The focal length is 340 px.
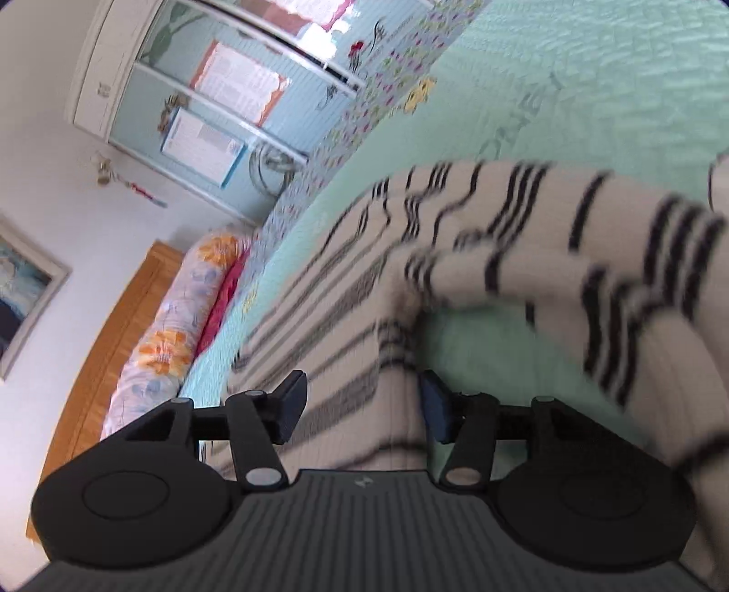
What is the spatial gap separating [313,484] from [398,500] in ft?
0.05

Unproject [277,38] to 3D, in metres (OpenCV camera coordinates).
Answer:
(-0.547, -1.588, 1.578)

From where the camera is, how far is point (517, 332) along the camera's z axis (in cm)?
12.3

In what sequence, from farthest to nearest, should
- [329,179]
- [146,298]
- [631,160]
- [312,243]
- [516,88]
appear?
[146,298] > [329,179] > [312,243] > [516,88] > [631,160]

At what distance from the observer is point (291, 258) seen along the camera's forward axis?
1.874ft

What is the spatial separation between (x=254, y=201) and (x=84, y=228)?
1.31 meters

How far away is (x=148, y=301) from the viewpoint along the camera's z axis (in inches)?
58.62

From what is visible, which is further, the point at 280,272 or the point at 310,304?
the point at 280,272

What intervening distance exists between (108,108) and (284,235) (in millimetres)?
2408

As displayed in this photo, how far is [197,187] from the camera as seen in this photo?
91.86 inches

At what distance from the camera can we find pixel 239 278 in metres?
1.30

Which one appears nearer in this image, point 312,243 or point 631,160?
point 631,160

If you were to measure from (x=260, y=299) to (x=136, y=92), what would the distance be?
2.37 metres

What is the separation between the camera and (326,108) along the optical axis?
1.94 meters

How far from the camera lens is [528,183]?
0.14 metres

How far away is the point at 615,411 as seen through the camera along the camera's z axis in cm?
7.5

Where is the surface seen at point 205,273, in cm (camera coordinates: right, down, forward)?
(-66.3, -10.2, 128.2)

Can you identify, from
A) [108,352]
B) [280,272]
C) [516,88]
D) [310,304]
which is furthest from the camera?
[108,352]

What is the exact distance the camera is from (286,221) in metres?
0.90

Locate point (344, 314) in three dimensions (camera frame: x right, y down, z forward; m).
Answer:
(-0.017, 0.012, 0.249)

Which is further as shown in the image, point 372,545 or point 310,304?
point 310,304

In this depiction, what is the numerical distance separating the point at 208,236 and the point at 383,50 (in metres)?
1.47

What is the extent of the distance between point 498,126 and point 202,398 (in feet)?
2.66
